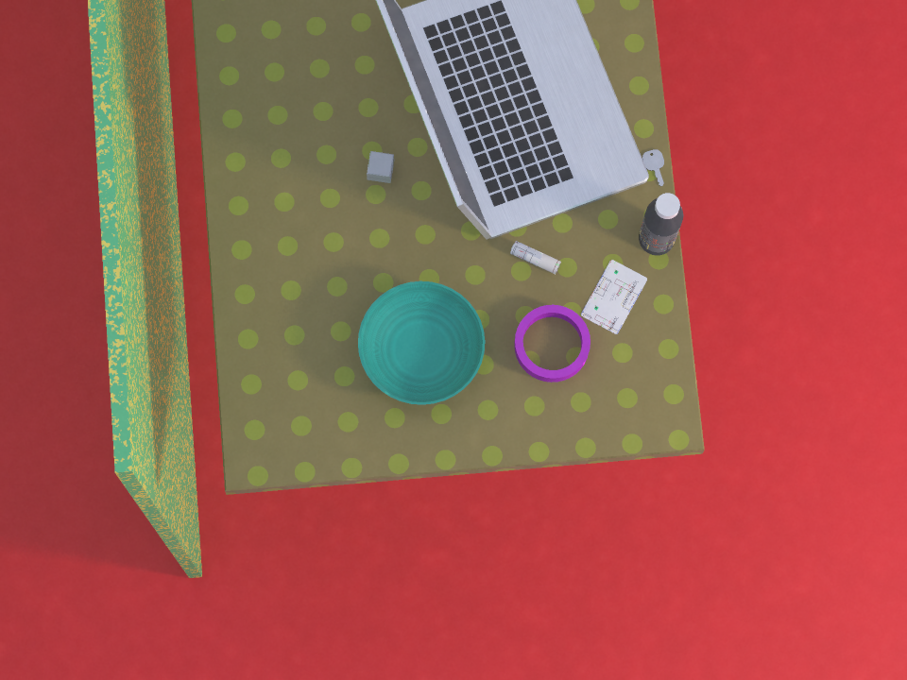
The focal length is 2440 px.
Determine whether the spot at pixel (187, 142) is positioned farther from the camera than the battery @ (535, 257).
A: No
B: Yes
B
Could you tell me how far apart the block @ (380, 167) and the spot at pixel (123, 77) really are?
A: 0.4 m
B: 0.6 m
A
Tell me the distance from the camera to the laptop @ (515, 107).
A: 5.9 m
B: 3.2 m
B
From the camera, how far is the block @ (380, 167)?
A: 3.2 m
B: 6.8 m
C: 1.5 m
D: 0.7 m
A
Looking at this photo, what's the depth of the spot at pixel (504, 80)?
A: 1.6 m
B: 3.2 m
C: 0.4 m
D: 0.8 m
B
